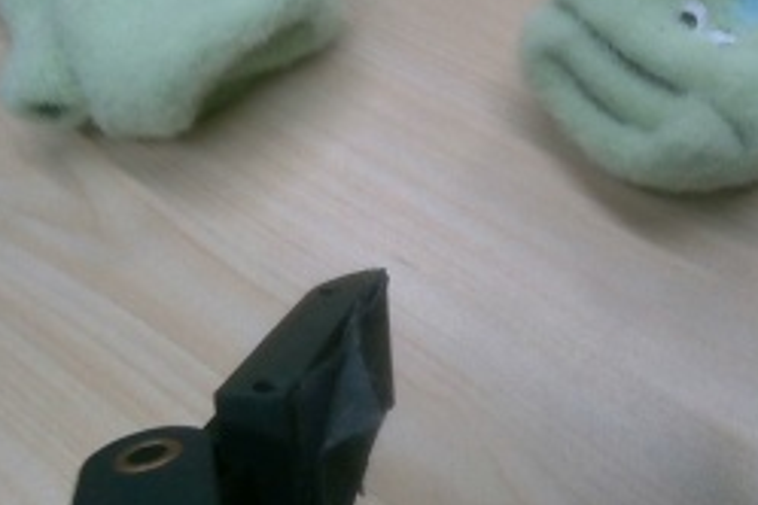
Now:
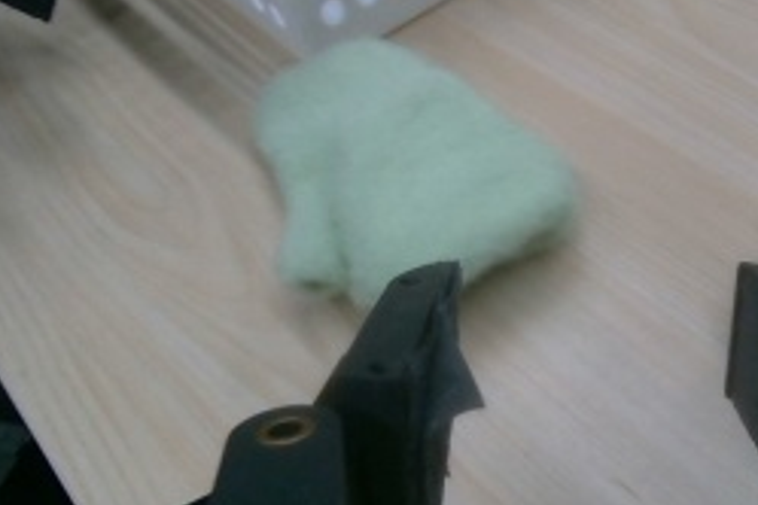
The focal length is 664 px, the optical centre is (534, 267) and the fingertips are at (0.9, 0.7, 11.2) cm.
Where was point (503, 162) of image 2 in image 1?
out of view
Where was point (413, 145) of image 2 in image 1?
out of view
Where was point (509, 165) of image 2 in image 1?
out of view
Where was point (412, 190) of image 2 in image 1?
out of view
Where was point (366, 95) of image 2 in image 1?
out of view
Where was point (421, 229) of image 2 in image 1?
[151, 28]
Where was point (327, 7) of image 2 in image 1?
out of view
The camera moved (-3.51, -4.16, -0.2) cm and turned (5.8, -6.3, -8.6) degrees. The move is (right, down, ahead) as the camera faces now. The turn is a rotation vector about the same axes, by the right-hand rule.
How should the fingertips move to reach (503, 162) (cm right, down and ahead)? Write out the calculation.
Match in image 1: out of view, so can't triangulate
Depth ~ 18.7 cm
Right of the camera = (x - centre x) * depth / focal length = (503 - 534) * 18.7 / 664 = -0.9 cm
Down from the camera = (y - centre y) * depth / focal length = (162 - 267) * 18.7 / 664 = -3.0 cm
Offset = (right, down, depth) - fingertips = (-0.9, -3.0, 18.7) - (0.9, 0.7, 11.2) = (-1.8, -3.7, 7.5) cm
If I closed now, would that point be between the fingertips? no
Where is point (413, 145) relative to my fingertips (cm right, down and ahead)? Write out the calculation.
Match in image 1: out of view, so can't triangulate
Depth ~ 19.2 cm
Right of the camera = (x - centre x) * depth / focal length = (413 - 534) * 19.2 / 664 = -3.5 cm
Down from the camera = (y - centre y) * depth / focal length = (145 - 267) * 19.2 / 664 = -3.5 cm
Offset = (right, down, depth) - fingertips = (-3.5, -3.5, 19.2) - (0.9, 0.7, 11.2) = (-4.4, -4.2, 8.0) cm
If I closed now, would that point be between the fingertips? no
